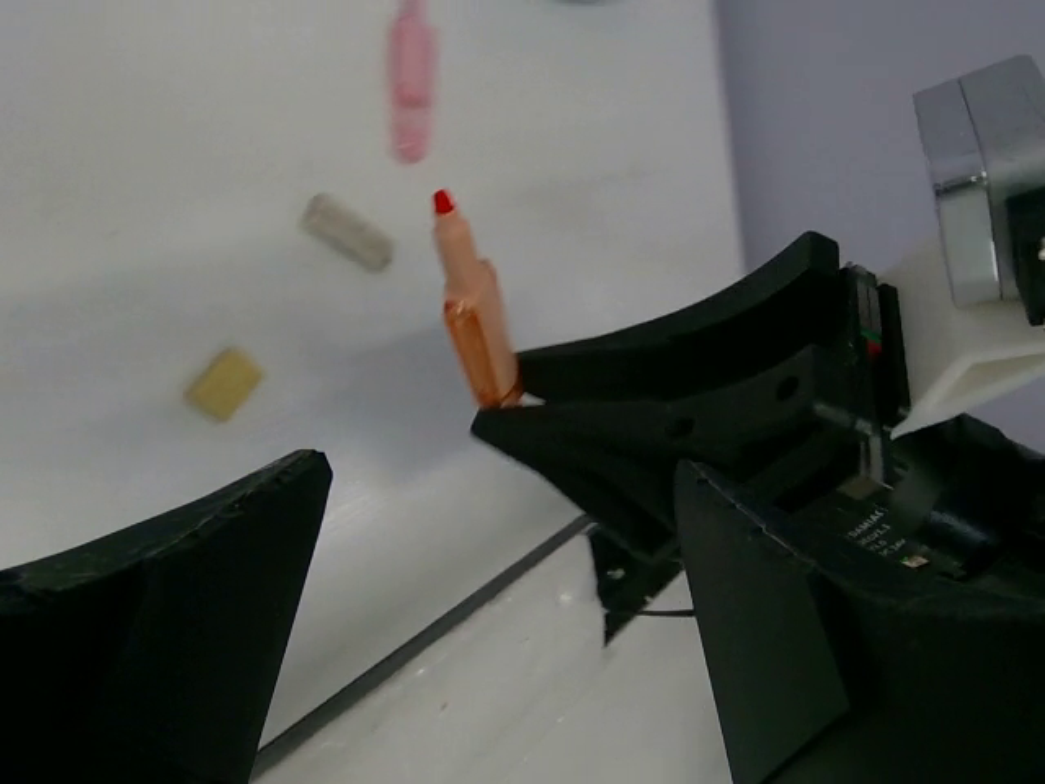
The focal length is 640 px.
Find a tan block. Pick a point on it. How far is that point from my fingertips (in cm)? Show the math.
Where the fingertips would meet: at (496, 469), depth ≈ 14.9 cm
Tan block: at (222, 387), depth ≈ 32.1 cm
Ahead = object depth - fingertip depth = 32.1 - 14.9 = 17.2 cm
Right of the fingertips ≈ -14.5 cm
Down from the fingertips ≈ -2.2 cm
Total distance = sqrt(ahead^2 + right^2 + down^2) = sqrt(17.2^2 + (-14.5)^2 + (-2.2)^2) = 22.6 cm
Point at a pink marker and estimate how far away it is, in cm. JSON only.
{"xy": [412, 36], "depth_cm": 39.0}
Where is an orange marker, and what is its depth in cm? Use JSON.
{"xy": [474, 309], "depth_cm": 20.2}
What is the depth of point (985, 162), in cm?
12.9
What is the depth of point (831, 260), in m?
0.191
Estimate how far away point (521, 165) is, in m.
0.473
